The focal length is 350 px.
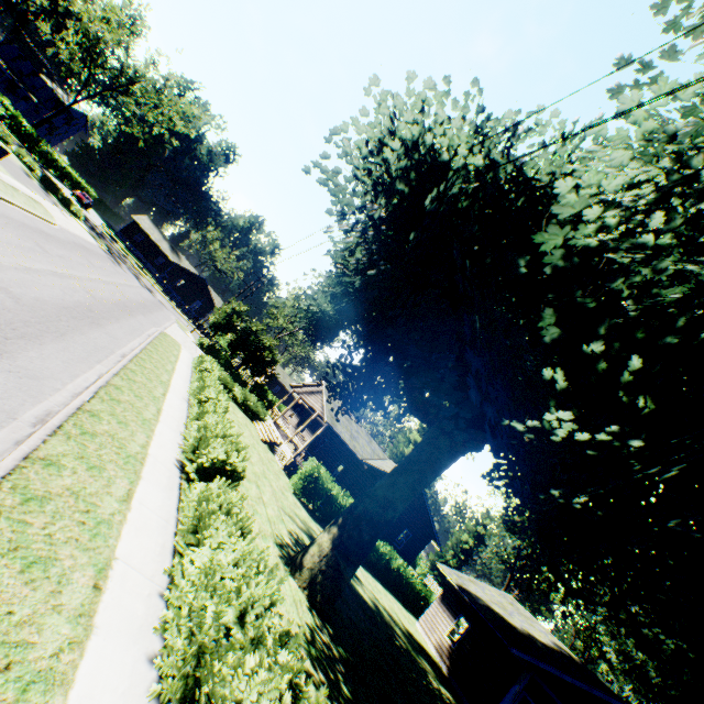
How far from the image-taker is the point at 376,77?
918 cm

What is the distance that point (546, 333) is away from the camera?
807 cm

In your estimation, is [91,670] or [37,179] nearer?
[91,670]

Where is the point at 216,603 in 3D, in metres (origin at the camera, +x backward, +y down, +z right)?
(-4.77, 3.41, -1.84)

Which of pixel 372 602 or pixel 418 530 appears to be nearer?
pixel 372 602

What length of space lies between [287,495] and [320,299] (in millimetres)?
11347

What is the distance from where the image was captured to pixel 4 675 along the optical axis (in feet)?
10.7

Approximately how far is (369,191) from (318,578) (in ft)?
40.2

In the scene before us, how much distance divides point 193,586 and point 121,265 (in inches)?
1529

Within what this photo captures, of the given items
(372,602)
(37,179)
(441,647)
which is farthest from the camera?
(37,179)

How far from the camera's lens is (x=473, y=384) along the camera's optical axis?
6492 millimetres

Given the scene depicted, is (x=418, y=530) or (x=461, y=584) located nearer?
(x=461, y=584)

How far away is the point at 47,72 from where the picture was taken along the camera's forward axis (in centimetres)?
6075

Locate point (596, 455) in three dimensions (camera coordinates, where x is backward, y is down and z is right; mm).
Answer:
(-6555, 1936, 4558)

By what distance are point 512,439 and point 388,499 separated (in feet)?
20.5

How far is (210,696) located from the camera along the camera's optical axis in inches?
164

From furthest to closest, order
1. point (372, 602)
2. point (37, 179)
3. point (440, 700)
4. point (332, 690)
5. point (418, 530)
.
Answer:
point (37, 179) > point (418, 530) > point (372, 602) > point (440, 700) > point (332, 690)

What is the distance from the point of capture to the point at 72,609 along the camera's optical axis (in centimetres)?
428

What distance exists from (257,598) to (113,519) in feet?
9.59

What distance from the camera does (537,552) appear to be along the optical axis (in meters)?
10.6

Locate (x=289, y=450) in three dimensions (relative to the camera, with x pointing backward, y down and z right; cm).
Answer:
(-2577, 721, -455)

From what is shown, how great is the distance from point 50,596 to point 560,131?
52.2ft

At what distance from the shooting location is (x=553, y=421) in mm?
6168
